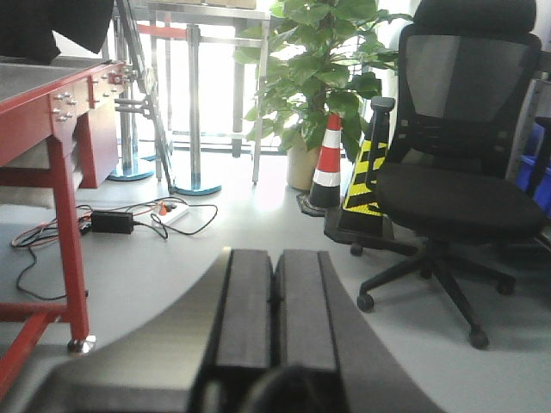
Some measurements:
Find the distance between the point at column 141, row 266 and the camera. Answer in a sentence. Answer: The z-distance from the camera to the point at column 141, row 266 is 1.67 metres.
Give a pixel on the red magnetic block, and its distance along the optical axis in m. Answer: I can't find the red magnetic block in this picture.
Work out how far the red-framed bench is from the camera's viewpoint. Answer in a sentence. Answer: Looking through the camera, the red-framed bench is about 0.97 metres away.
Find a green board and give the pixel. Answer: I can't answer that: there isn't a green board in the photo.
